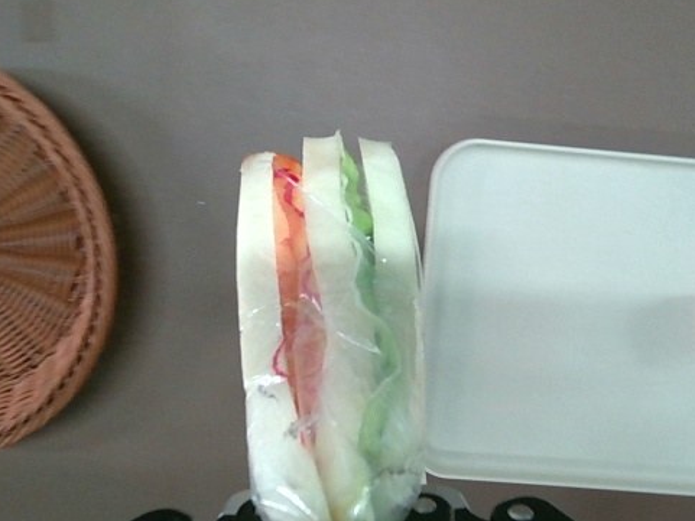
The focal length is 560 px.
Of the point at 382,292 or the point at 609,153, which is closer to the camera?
the point at 382,292

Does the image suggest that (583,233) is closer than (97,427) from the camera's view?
Yes

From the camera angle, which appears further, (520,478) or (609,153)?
(520,478)

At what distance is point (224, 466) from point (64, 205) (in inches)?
9.34

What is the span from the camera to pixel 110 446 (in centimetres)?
46.4

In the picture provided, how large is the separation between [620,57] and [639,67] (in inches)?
0.63

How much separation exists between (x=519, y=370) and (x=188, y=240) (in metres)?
0.275

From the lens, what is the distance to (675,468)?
435 mm

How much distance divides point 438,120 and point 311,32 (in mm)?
113

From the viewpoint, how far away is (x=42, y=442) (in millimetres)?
467

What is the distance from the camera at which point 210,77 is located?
0.419 m

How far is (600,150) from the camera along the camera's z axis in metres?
0.403

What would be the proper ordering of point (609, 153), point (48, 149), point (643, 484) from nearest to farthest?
point (48, 149) < point (609, 153) < point (643, 484)

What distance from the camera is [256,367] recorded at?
117mm

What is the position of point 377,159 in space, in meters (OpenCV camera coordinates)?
(0.008, -0.027, 0.147)

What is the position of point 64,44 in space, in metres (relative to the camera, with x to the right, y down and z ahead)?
(-0.207, -0.159, 0.422)

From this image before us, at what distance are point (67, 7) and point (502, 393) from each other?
0.436m

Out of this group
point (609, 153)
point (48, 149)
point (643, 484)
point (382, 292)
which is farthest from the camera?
point (643, 484)

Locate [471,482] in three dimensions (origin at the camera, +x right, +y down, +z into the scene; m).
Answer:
(0.101, 0.181, 0.449)

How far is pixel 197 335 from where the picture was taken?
17.58 inches

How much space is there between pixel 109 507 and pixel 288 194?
437 mm

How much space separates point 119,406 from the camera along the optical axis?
45.8 centimetres

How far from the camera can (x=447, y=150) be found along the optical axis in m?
0.406
